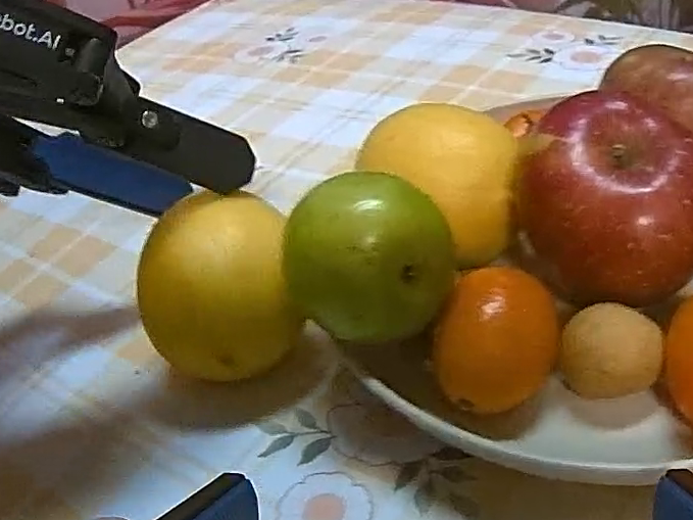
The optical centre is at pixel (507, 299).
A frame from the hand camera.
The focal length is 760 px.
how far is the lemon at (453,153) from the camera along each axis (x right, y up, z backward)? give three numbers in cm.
(-0.1, 4.7, -23.8)
